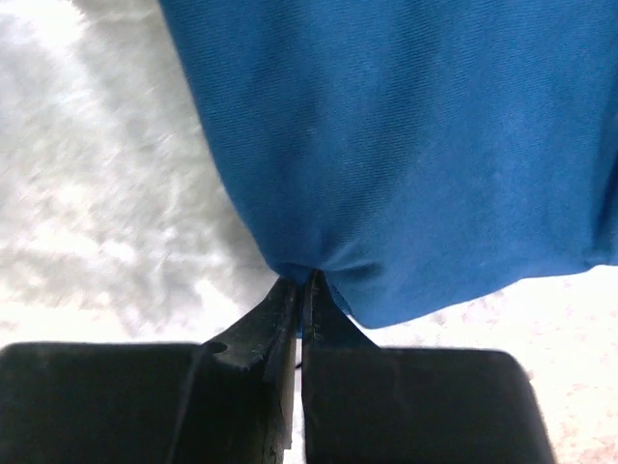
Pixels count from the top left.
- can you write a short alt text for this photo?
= a black gripper pinches the edge of a blue piece of fabric above a pale, mottled surface.
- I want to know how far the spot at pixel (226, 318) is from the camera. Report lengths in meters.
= 0.158
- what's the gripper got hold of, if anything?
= the edge of a blue cloth
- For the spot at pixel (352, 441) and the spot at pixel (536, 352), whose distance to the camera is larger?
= spot at pixel (536, 352)
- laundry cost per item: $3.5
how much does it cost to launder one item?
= it costs $3.5 per item.
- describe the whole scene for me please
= two black gripper fingers come in from the bottom and meet at the lower edge of a blue fabric item. the fabric fills much of the upper right, with soft folds where it's pinched. behind it there's a shiny greyish mottled area on the left and a pale speckled surface at the lower right.
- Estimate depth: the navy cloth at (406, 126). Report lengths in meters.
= 0.112
